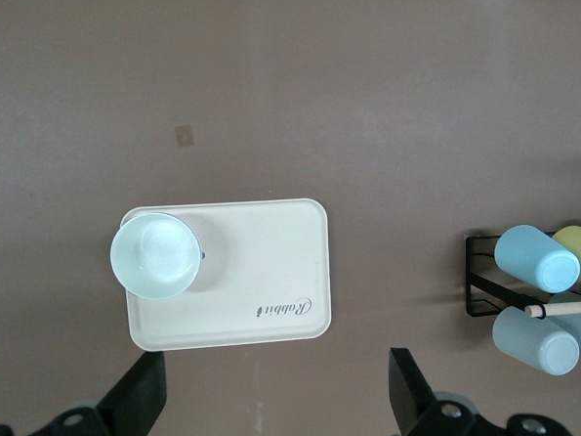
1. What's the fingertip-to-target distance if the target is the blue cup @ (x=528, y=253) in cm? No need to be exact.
44 centimeters
